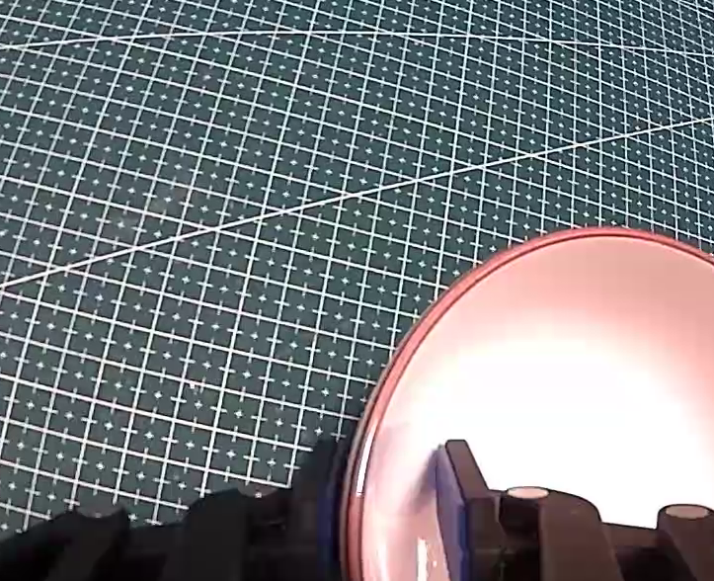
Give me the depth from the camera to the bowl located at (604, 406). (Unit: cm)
14.8 cm or so.
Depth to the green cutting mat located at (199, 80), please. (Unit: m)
0.194 m or so.
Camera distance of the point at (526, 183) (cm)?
It's 21.0 cm away.
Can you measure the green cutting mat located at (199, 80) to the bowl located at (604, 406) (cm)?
13.5 cm or so.
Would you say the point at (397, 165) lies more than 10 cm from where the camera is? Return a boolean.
true
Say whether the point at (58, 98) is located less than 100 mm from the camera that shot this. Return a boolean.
false
